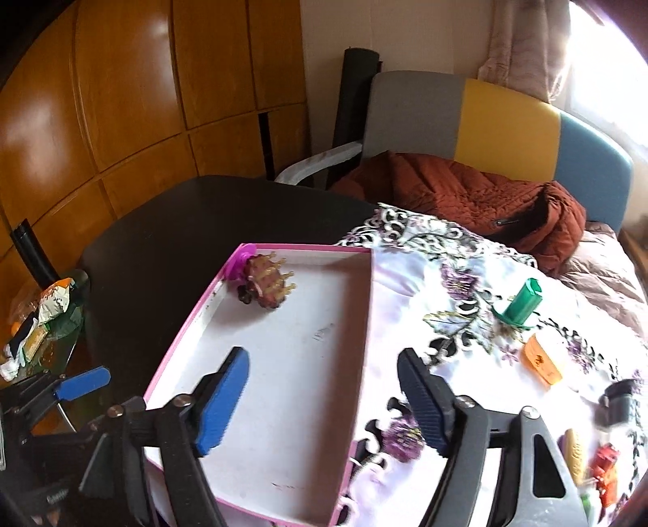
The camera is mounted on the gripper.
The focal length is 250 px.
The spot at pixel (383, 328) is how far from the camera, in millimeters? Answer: about 257 millimeters
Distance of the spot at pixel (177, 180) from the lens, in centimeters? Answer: about 80.0 centimeters
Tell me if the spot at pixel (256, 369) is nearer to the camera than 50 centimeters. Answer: yes
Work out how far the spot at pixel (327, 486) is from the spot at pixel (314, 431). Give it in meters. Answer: about 0.050 meters
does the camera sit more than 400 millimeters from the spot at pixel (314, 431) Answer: no
